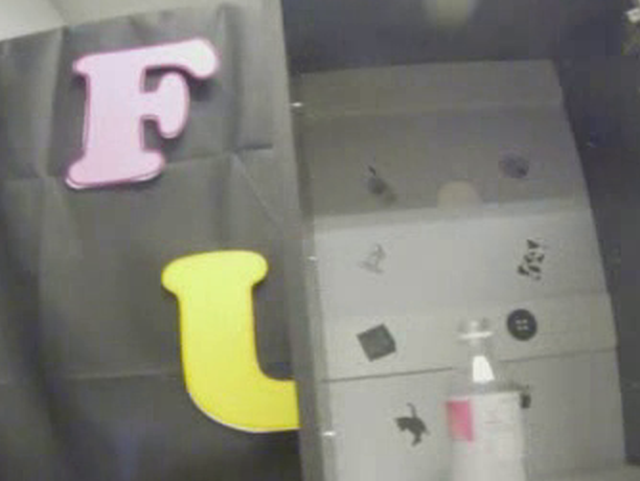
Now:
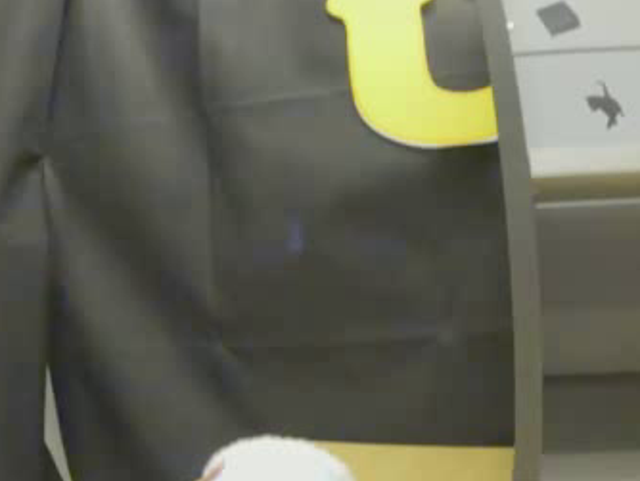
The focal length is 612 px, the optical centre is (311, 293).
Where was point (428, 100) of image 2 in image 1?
[253, 386]
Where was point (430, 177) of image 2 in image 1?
[251, 458]
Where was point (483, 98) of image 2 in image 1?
[296, 387]
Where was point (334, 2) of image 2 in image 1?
[169, 275]
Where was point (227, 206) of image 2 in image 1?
[67, 468]
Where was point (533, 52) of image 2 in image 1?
[349, 378]
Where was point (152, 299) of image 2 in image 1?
out of view
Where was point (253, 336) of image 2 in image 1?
out of view
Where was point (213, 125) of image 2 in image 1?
[52, 389]
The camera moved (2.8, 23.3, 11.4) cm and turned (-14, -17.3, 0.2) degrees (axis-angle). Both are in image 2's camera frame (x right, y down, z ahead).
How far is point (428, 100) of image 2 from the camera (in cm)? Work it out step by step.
Match in image 1: (253, 386)
Lens distortion: too large to triangulate
Estimated depth ≈ 78.6 cm
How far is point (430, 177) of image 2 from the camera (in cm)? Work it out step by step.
Match in image 1: (251, 458)
Lens distortion: too large to triangulate
Estimated depth ≈ 78.7 cm
